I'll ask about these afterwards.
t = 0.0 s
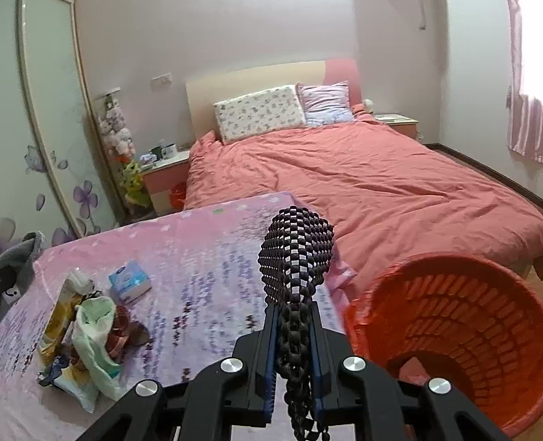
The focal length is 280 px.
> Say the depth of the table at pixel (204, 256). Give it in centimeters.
That's 41.7 cm.
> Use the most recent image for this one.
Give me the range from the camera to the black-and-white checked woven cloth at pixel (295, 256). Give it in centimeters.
Looks like 12.8 cm.
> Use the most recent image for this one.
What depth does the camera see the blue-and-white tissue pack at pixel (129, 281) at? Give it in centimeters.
35.6 cm from the camera.
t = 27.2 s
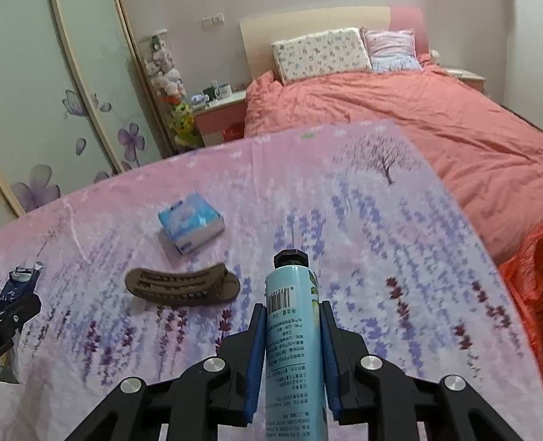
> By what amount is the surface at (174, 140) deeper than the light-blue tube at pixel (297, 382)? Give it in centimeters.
Estimated 220.2 cm.
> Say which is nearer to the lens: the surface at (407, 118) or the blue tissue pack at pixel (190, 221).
I'd say the blue tissue pack at pixel (190, 221).
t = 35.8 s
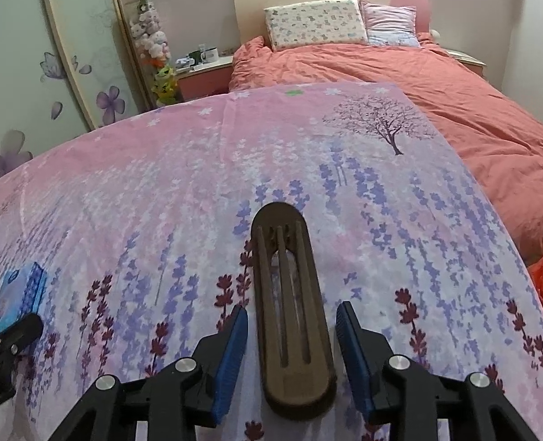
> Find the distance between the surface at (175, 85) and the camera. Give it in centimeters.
Looks like 184.2 cm.
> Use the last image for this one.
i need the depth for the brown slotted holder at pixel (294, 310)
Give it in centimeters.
About 11.7 cm from the camera.
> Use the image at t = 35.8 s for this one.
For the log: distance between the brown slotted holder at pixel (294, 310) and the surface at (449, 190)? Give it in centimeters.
I get 14.4 cm.
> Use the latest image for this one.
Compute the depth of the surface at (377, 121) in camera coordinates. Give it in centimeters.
Somewhere near 24.8 cm.
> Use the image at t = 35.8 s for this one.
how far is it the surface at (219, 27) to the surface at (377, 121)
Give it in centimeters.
Roughly 208.7 cm in a straight line.
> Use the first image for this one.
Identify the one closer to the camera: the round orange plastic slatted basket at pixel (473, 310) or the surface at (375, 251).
The round orange plastic slatted basket at pixel (473, 310), I think.
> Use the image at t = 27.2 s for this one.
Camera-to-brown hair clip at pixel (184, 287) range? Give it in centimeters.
I'd say 21.7 cm.
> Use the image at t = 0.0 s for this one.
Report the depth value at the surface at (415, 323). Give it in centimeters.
Approximately 39.7 cm.
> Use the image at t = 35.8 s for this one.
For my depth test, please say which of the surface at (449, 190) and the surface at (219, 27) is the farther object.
I think the surface at (219, 27).
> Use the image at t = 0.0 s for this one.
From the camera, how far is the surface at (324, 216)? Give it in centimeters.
It's roughly 95.3 cm from the lens.
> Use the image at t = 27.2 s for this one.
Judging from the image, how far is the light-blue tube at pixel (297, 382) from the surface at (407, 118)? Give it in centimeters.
They're about 123.3 cm apart.
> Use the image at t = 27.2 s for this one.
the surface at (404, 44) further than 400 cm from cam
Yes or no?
no
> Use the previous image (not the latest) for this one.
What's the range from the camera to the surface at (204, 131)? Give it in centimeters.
About 199.3 cm from the camera.
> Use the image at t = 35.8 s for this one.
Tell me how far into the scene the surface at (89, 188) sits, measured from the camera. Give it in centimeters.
Depth: 24.8 cm.
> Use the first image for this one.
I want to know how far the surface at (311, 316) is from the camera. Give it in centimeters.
Depth: 10.2 cm.
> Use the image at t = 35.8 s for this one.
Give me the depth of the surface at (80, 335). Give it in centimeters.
It's 13.2 cm away.
